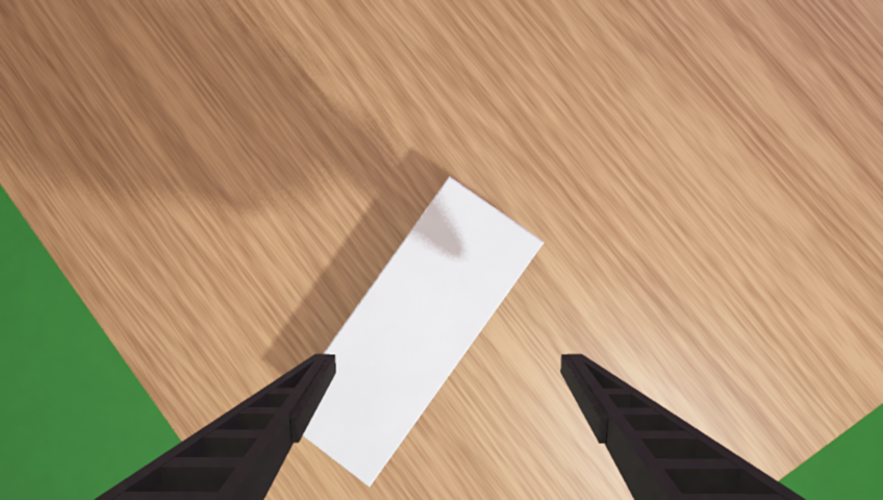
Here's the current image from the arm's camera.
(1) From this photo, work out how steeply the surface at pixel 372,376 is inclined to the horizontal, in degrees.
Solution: 0°
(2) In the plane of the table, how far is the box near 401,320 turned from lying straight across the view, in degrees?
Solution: 54°
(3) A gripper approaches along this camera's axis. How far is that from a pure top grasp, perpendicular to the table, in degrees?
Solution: 4°
